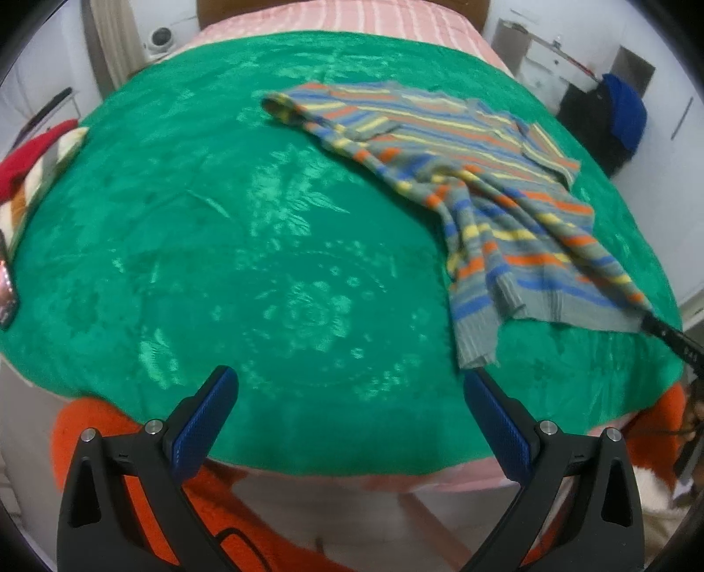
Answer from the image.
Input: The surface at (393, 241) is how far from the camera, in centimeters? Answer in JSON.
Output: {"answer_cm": 21.1}
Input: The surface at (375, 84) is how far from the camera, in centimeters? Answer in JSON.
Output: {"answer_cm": 38.1}
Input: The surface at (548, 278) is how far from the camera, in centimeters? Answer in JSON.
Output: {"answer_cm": 19.8}
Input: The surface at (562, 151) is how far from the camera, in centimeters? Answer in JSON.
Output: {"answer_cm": 36.6}
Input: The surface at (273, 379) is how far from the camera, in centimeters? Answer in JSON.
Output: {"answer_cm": 16.1}
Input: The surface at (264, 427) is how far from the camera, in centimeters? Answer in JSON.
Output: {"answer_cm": 14.8}
